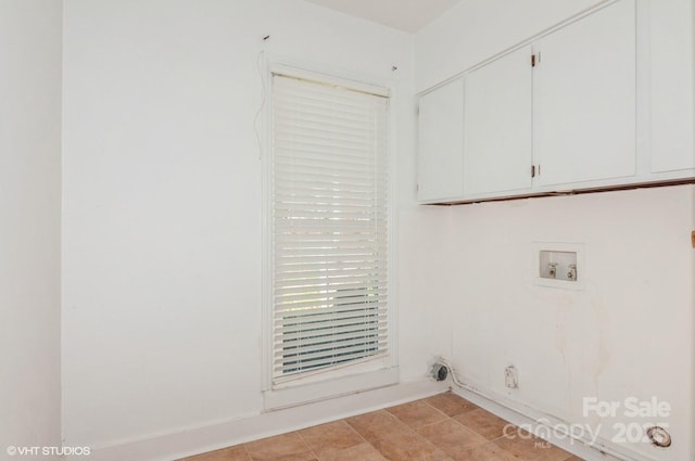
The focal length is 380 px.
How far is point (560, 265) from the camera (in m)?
2.223
